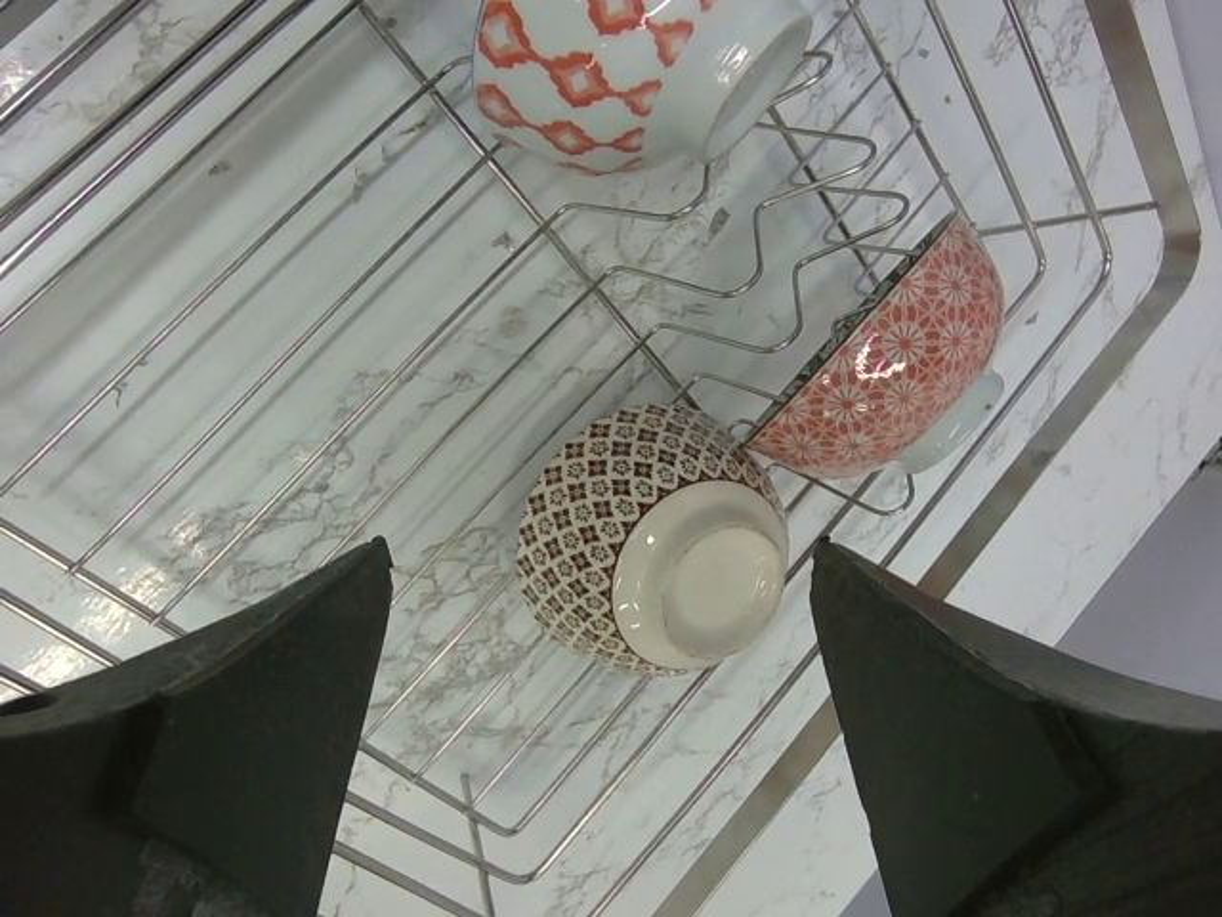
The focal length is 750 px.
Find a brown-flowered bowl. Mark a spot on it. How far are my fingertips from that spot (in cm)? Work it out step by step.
Where the fingertips would meet: pixel (598, 564), depth ≈ 14.9 cm
Brown-flowered bowl: pixel (652, 533), depth ≈ 26.0 cm
Forward = object depth − fingertip depth = 26.0 − 14.9 = 11.1 cm
Right of the fingertips ≈ 1.7 cm
Down from the fingertips ≈ 0.5 cm
Distance = √(forward² + right² + down²) = √(11.1² + 1.7² + 0.5²) = 11.2 cm
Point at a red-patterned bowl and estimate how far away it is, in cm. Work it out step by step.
Pixel: (902, 383)
Edges: (807, 474), (999, 282)
Size in the image = √((999 − 807)² + (474 − 282)²) = 272 px
Physical size ≈ 9.1 cm
Depth = focal length × physical size ÷ size in the image = 750 × 9.1 ÷ 272 = 25.1 cm
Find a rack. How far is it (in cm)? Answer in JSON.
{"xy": [167, 151], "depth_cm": 24.3}
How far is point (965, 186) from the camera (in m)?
0.394
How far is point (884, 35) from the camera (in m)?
0.353
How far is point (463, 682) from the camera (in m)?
0.331
